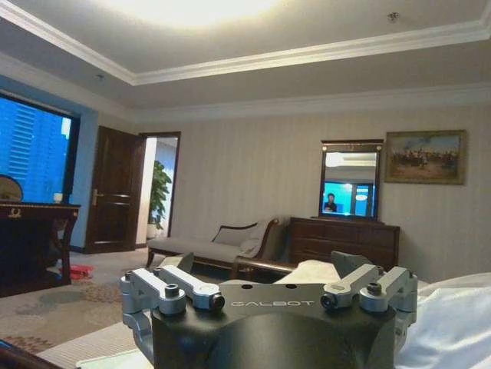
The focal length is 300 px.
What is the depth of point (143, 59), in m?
3.57
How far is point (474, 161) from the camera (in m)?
3.18
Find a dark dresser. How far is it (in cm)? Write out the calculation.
Position in the image: (314, 236)
Opposite edges: (290, 239), (397, 247)
Span in pixels = √((397 - 290)² + (247 - 239)²) = 107 px
Actual span ≈ 110.3 cm
Distance = focal length × actual span / span in pixels = 300 × 110.3 / 107 = 309.3 cm
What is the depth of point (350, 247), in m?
3.18
